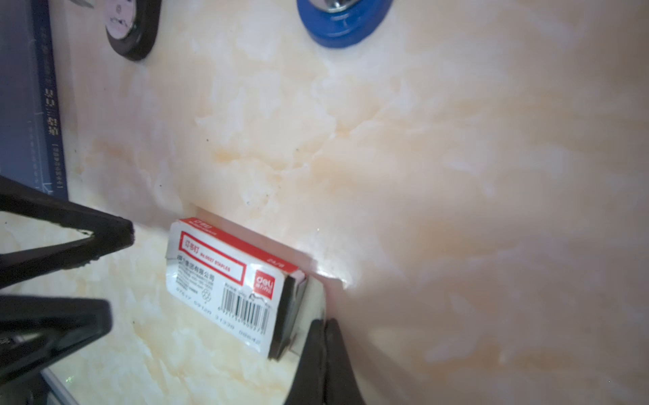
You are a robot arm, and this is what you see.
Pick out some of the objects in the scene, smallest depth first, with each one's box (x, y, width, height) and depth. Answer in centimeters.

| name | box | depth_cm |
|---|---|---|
| blue round object | [297, 0, 95, 48] | 8.1 |
| black oval object | [106, 0, 56, 61] | 12.5 |

